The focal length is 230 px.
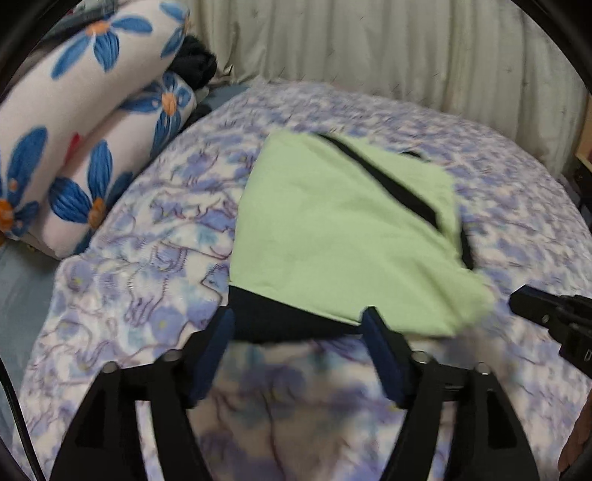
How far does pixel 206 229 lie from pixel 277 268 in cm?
12.7

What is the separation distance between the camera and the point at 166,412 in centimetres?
4.4

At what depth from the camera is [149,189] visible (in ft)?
1.085

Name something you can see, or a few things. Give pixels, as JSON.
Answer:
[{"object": "pale curtain", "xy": [370, 42]}]

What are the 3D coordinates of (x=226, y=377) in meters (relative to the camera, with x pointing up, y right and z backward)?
(-0.114, -0.058, -0.162)

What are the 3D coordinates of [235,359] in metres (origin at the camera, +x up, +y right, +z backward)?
(-0.101, -0.051, -0.173)

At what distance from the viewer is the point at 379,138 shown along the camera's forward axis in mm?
453

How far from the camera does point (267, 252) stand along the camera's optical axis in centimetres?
20.9

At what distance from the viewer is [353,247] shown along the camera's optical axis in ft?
0.712

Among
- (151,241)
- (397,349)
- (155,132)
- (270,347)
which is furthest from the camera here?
(155,132)

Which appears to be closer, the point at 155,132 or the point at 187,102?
the point at 155,132

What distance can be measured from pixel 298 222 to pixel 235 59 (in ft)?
3.395

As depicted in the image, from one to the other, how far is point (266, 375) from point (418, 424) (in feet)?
0.499

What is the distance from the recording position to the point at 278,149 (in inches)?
11.77

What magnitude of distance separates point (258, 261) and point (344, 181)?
145 millimetres

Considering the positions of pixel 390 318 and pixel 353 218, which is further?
pixel 353 218

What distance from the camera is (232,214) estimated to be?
0.294 meters

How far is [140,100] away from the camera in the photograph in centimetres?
35.0
